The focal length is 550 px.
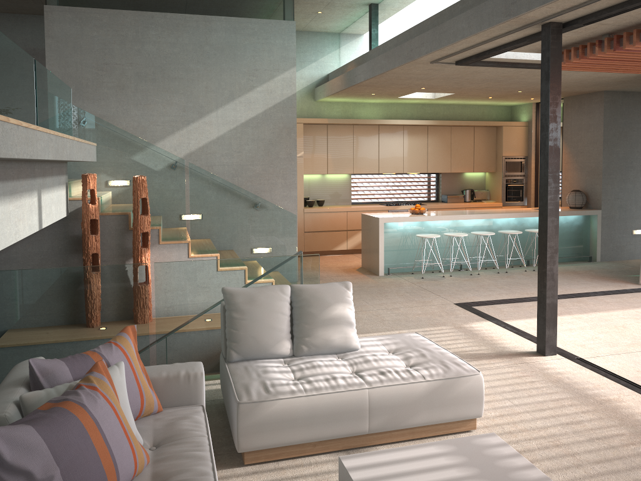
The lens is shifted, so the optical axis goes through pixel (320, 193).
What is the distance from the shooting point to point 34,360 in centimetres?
247

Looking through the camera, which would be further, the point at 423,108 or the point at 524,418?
the point at 423,108

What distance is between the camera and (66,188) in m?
5.87

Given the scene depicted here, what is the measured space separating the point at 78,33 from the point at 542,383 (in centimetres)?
671

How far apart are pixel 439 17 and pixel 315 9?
3.28 m

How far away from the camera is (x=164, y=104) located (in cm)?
754

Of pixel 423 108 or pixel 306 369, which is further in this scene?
pixel 423 108

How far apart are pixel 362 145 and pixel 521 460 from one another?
828 centimetres

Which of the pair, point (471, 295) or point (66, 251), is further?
point (471, 295)

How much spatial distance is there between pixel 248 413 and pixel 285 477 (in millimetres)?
396

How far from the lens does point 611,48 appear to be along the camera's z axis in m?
5.21

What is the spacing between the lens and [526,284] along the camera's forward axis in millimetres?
7902

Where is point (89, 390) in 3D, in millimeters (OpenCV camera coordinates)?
(-942, 802, 2259)

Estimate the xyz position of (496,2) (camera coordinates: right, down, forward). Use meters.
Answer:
(1.55, -1.69, 4.87)

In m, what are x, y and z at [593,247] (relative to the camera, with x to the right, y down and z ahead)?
(4.77, 0.94, 9.66)

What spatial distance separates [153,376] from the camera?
305 centimetres

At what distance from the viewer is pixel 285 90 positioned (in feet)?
26.2

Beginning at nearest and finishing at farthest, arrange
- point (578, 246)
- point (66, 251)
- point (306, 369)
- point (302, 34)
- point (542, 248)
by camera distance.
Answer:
1. point (306, 369)
2. point (542, 248)
3. point (66, 251)
4. point (578, 246)
5. point (302, 34)

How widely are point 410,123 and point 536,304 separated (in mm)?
4845

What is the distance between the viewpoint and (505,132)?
11318mm

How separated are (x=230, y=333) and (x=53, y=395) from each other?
1498mm

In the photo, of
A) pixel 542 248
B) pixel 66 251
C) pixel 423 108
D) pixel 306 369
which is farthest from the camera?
pixel 423 108

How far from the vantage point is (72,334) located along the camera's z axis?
13.6ft
